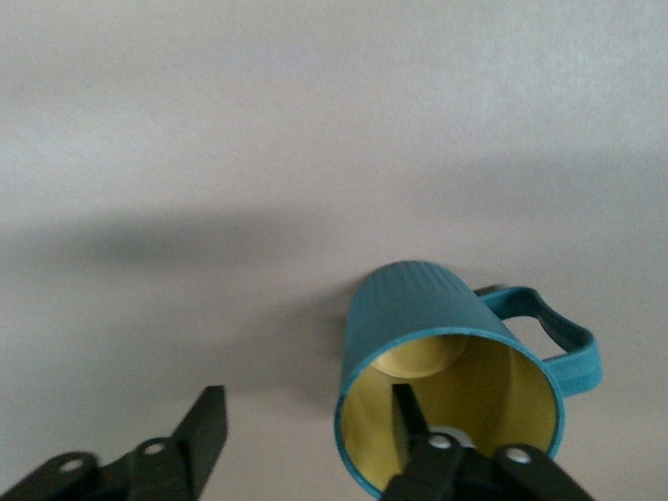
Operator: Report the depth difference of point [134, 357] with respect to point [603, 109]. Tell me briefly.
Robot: 42 mm behind.
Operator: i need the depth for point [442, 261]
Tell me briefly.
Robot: That's 224 mm.
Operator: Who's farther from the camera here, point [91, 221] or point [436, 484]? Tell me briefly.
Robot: I'd go with point [91, 221].
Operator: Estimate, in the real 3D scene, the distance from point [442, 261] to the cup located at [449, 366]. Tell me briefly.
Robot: Straight line: 59 mm.
